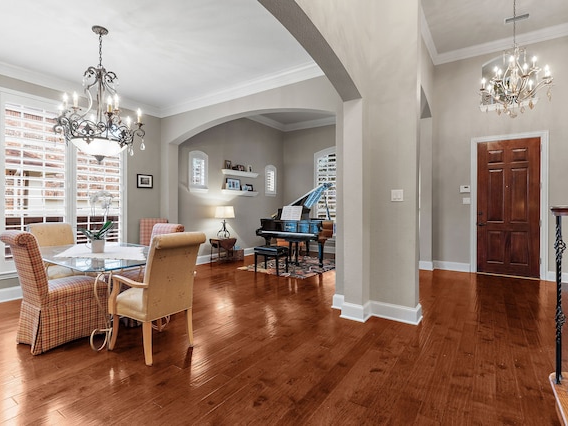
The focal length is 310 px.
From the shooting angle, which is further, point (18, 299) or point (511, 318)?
point (18, 299)

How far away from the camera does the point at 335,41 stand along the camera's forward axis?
256cm

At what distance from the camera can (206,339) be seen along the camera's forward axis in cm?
283

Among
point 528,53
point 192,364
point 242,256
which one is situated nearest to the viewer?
point 192,364

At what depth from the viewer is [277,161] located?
8.62m

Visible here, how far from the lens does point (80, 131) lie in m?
3.00

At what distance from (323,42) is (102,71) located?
7.48ft

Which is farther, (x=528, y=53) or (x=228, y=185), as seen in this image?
(x=228, y=185)

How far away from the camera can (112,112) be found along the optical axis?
2.91 metres

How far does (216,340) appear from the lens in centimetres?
280

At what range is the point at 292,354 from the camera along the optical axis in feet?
8.37

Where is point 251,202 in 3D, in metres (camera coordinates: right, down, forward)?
(-0.83, -0.27, 7.81)

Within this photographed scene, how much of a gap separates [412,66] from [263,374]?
326 centimetres

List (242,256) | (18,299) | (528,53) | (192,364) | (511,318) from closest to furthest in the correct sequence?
(192,364)
(511,318)
(18,299)
(528,53)
(242,256)

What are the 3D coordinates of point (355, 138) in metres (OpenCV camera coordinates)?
(0.77, -0.81, 3.35)

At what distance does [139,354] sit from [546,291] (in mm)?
5205

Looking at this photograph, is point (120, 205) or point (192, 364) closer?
point (192, 364)

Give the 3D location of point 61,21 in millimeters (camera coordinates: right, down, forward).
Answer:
(-2259, -1943, 3110)

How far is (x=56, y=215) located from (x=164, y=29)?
308cm

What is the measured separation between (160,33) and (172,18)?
0.34m

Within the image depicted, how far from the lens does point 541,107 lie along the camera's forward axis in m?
4.93

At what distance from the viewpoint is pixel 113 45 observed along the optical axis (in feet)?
11.8

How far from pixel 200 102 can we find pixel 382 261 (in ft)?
13.2
